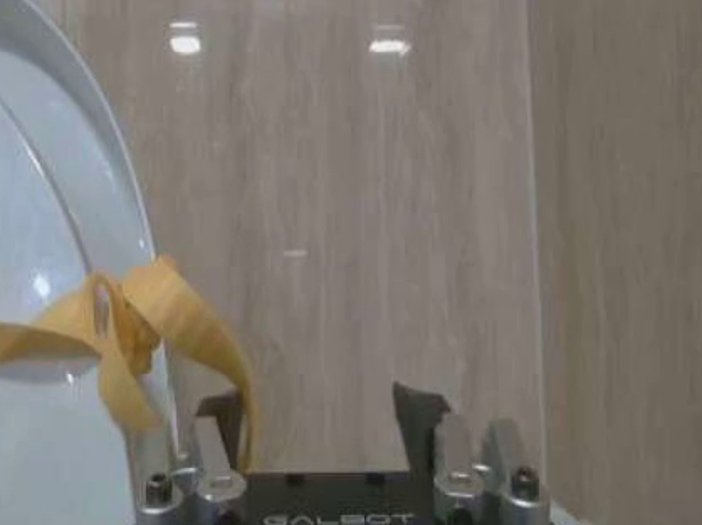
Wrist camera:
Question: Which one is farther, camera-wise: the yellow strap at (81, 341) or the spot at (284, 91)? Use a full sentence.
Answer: Of the yellow strap at (81, 341) and the spot at (284, 91), the more remote from the camera is the spot at (284, 91).

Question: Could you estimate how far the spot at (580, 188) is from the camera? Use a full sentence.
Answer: From the look of it, the spot at (580, 188) is 54.4 centimetres from the camera.

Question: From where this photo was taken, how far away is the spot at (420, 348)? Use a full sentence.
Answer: The spot at (420, 348) is at a depth of 55.5 centimetres.

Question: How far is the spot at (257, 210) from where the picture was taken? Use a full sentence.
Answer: The spot at (257, 210) lies at roughly 55.0 centimetres from the camera.

